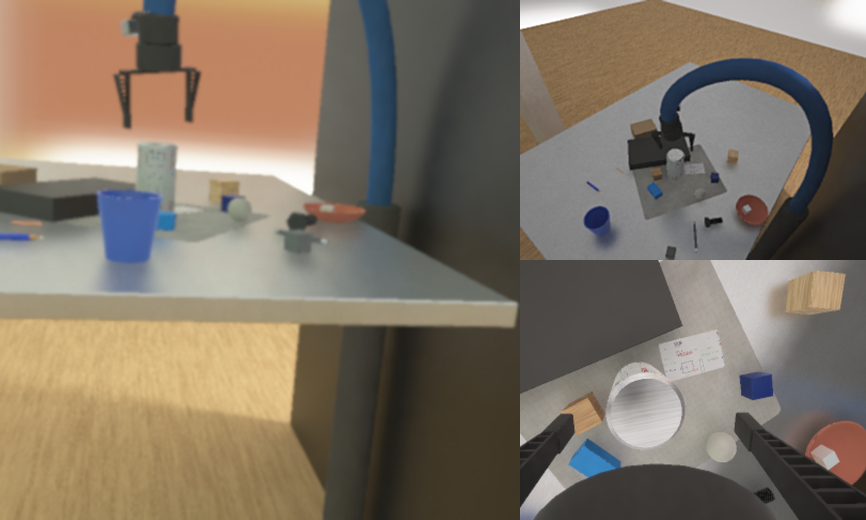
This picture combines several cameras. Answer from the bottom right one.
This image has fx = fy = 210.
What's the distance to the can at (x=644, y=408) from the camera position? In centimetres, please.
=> The depth is 16.9 centimetres.
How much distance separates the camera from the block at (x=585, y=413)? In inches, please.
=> Looks like 9.3 inches.
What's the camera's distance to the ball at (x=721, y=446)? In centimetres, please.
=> Close to 29.9 centimetres.
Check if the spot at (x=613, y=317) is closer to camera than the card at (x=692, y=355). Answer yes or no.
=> yes
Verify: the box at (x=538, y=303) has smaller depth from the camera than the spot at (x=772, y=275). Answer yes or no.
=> yes
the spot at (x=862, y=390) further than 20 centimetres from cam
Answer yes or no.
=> yes
